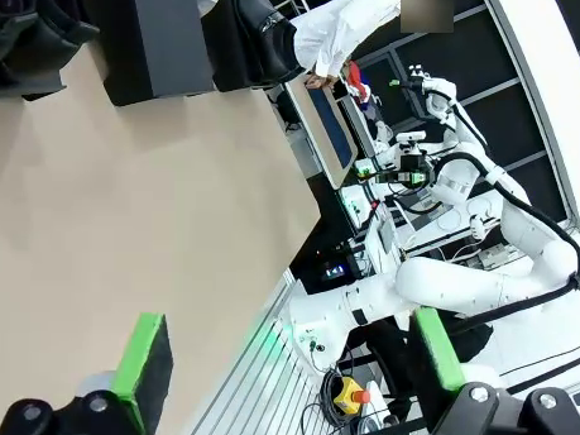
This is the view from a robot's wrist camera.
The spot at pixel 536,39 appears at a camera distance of 368 centimetres.
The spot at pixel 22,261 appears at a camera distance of 35 centimetres.
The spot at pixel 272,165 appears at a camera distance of 105 centimetres.
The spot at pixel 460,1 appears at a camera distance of 408 centimetres.
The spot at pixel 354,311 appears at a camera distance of 108 centimetres.
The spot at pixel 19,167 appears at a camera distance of 38 centimetres.
